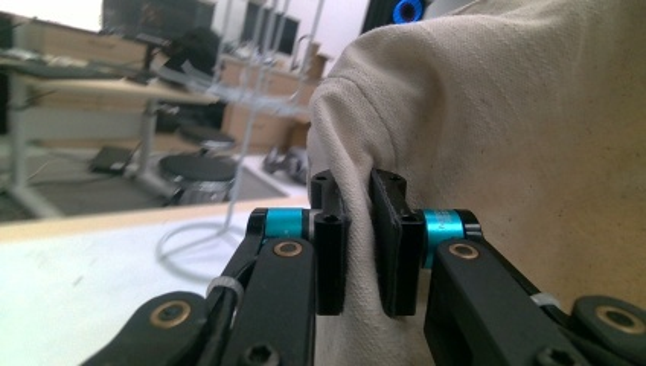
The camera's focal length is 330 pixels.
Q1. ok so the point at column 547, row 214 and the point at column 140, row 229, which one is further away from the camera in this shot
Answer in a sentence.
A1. The point at column 140, row 229 is the farther one.

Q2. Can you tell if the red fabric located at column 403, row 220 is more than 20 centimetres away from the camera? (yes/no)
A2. I don't see the red fabric anywhere in the frame.

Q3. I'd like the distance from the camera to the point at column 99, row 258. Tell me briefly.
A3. Estimated at 36.3 centimetres.

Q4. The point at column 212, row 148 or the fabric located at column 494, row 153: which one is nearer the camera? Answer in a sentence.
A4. That's the fabric located at column 494, row 153.

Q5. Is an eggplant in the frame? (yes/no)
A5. No

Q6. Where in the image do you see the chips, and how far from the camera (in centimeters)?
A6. I don't see the chips anywhere in the frame.

